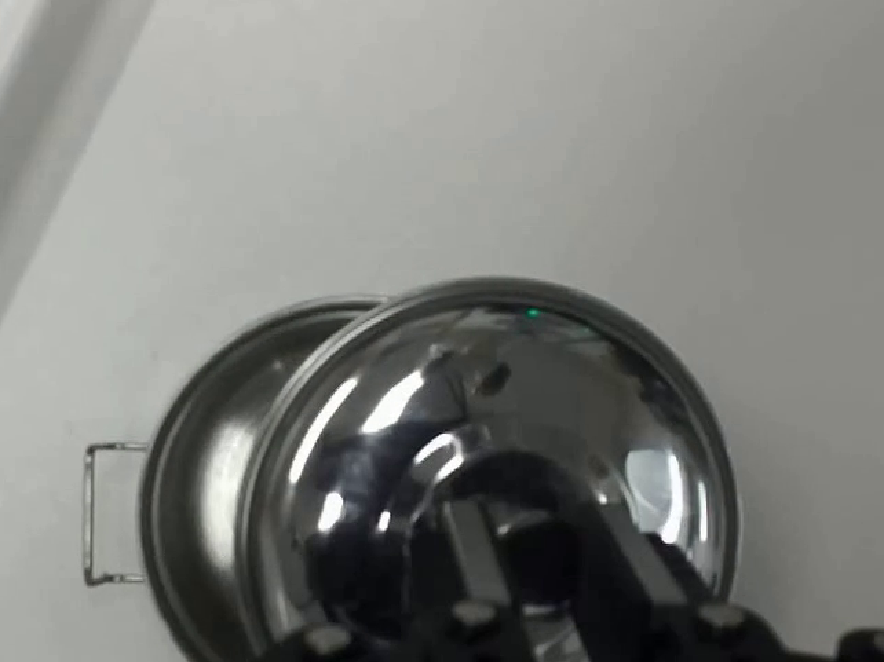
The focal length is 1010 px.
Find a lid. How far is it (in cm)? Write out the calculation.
Pixel: (495, 392)
Opposite edges: (248, 481), (716, 422)
Size in the image = √((716 − 248)² + (481 − 422)²) = 472 px
Actual size ≈ 8.9 cm
Distance = focal length × actual size ÷ size in the image = 1010 × 8.9 ÷ 472 = 19.0 cm
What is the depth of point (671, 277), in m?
0.264
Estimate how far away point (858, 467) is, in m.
0.265
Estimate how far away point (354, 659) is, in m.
0.117
